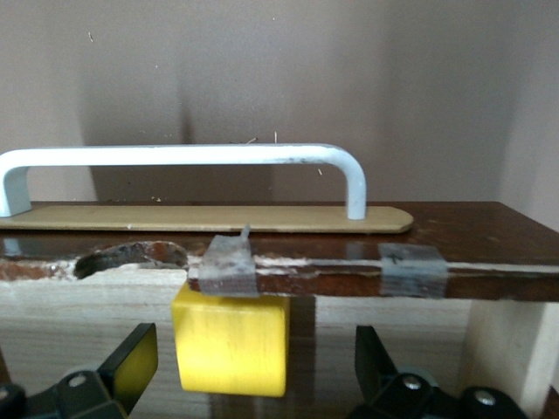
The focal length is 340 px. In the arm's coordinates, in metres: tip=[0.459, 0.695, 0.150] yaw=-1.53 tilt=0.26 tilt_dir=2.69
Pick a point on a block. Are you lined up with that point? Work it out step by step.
Block: at (231, 346)
Where the gripper would land: (259, 333)
Error right in the image ≈ -0.009 m
Error up in the image ≈ 0.008 m (measured parallel to the ground, though from here the point appears below the landing spot)
Image right, in the arm's axes = (cos(yaw), sin(yaw)) = (cos(-1.53), sin(-1.53)) = (0.041, -0.999)
Image up, in the arm's axes = (-sin(yaw), cos(yaw)) = (0.999, 0.041)
Move = error right · image right + error up · image up = -0.009 · (0.041, -0.999) + 0.008 · (0.999, 0.041) = (0.008, 0.009) m
Target = tip + move = (0.459, 0.695) + (0.008, 0.009) = (0.467, 0.704) m
Length of the move = √(0.008² + 0.009²) = 0.012 m
Lined up (within 0.02 m)? 0.012 < 0.02, so yes
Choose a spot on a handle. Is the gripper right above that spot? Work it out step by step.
Handle: at (175, 157)
Where the gripper would land: (259, 333)
Error right in the image ≈ -0.032 m
Error up in the image ≈ 0.086 m
Image right, in the arm's axes = (cos(yaw), sin(yaw)) = (cos(-1.53), sin(-1.53)) = (0.041, -0.999)
Image up, in the arm's axes = (-sin(yaw), cos(yaw)) = (0.999, 0.041)
Move = error right · image right + error up · image up = -0.032 · (0.041, -0.999) + 0.086 · (0.999, 0.041) = (0.085, 0.035) m
Target = tip + move = (0.459, 0.695) + (0.085, 0.035) = (0.544, 0.730) m
Length of the move = √(0.085² + 0.035²) = 0.092 m
Lined up (within 0.02 m)? 0.092 ≥ 0.02, so no
